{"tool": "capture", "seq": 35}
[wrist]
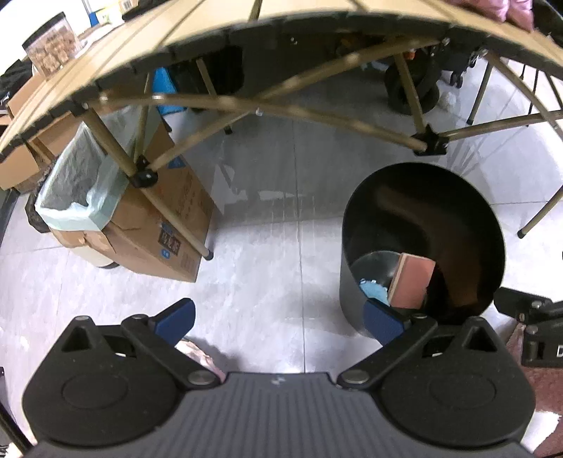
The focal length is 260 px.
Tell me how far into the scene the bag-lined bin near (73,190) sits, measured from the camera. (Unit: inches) 16.1 in
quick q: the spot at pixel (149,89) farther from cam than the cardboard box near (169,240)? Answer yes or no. No
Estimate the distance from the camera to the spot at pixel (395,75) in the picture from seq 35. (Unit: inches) 24.3 in
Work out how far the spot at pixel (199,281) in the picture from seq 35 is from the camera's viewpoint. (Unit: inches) 23.2 in
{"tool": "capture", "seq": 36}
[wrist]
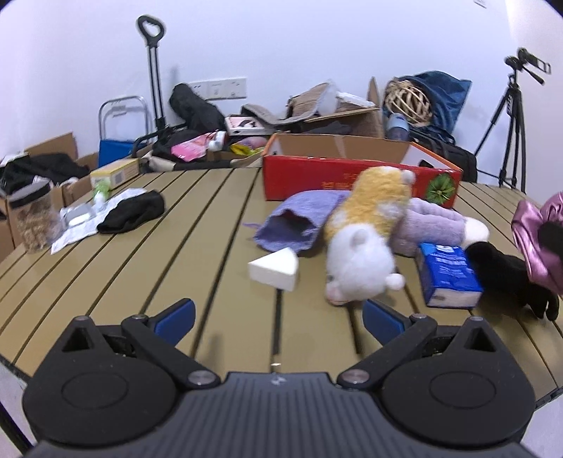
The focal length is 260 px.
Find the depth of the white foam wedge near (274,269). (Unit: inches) 8.9 in
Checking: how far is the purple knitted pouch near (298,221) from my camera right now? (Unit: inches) 10.6 in
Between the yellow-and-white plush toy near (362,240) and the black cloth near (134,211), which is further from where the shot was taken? The black cloth
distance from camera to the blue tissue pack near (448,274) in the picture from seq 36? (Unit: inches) 7.8 in
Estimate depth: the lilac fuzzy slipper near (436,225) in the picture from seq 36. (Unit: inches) 9.3 in
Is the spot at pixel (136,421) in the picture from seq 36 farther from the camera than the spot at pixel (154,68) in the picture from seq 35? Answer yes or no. No
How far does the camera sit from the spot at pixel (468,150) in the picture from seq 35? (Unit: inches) 24.4 in
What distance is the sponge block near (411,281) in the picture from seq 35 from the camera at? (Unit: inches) 17.6 in
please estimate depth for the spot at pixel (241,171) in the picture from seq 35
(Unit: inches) 27.9 in
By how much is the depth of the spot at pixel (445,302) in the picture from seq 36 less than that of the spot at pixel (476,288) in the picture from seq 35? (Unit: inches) 3.4 in
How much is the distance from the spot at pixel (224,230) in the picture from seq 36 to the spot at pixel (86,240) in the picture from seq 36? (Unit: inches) 8.4 in
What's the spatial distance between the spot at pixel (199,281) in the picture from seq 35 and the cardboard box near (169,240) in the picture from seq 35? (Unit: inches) 5.9 in
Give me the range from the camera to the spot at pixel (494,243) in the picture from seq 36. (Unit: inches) 11.5 in
